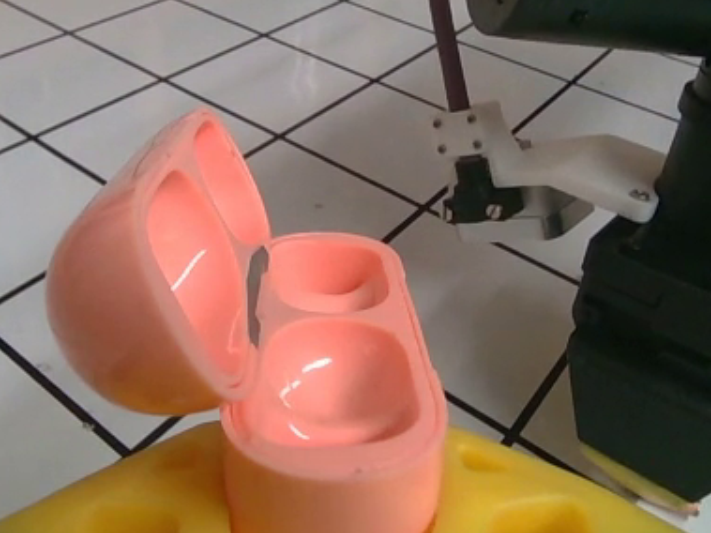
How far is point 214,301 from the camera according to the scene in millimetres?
75

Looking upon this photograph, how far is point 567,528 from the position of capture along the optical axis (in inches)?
2.84

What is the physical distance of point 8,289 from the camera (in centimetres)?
31.7

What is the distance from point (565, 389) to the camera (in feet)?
1.02

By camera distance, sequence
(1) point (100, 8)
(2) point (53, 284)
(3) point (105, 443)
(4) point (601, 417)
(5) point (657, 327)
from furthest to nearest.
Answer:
1. (1) point (100, 8)
2. (3) point (105, 443)
3. (4) point (601, 417)
4. (5) point (657, 327)
5. (2) point (53, 284)

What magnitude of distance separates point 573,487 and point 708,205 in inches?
6.44

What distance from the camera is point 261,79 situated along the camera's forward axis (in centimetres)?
48.2

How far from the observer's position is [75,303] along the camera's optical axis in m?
0.06

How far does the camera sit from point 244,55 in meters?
0.51

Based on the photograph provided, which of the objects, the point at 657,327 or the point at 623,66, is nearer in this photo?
the point at 657,327

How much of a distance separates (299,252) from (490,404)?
0.700 ft

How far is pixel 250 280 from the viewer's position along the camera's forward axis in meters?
0.09

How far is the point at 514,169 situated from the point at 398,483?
0.20 meters

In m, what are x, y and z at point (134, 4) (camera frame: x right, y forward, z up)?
(-0.173, 0.555, 0.205)

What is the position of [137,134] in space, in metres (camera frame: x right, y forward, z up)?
(-0.126, 0.418, 0.077)

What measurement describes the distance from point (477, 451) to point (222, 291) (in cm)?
3.2

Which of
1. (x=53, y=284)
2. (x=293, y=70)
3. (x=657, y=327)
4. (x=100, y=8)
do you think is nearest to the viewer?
(x=53, y=284)

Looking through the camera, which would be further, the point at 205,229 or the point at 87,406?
the point at 87,406

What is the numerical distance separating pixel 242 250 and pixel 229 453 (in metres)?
0.03

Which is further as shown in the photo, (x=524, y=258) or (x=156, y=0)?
(x=156, y=0)

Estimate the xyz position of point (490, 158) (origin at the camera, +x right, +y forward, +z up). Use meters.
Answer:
(0.045, 0.252, 0.037)

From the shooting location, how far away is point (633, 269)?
209 millimetres

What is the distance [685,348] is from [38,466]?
0.699 feet
